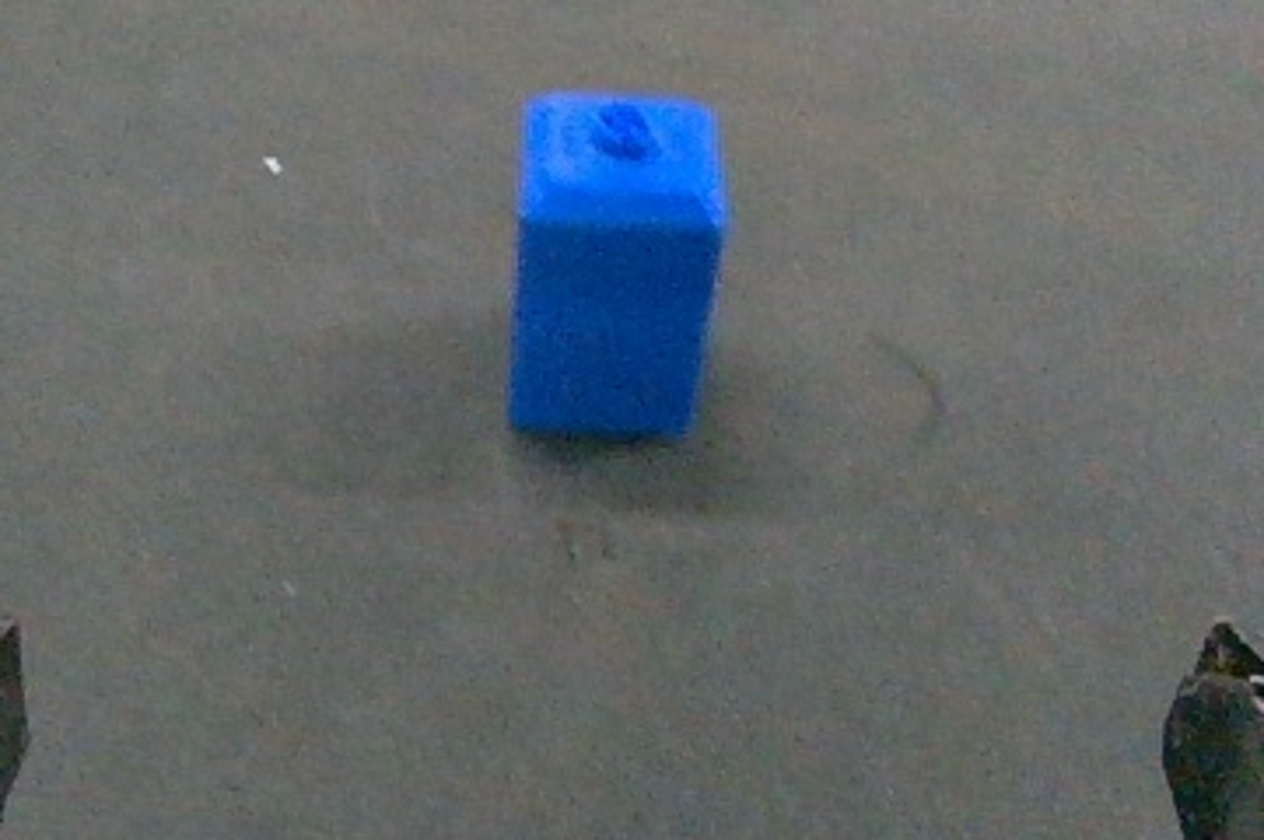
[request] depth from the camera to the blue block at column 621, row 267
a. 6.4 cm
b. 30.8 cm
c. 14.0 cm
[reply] b
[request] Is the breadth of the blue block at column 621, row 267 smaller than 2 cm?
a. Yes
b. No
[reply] b
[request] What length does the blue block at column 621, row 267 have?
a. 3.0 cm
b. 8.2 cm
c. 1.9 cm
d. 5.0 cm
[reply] b
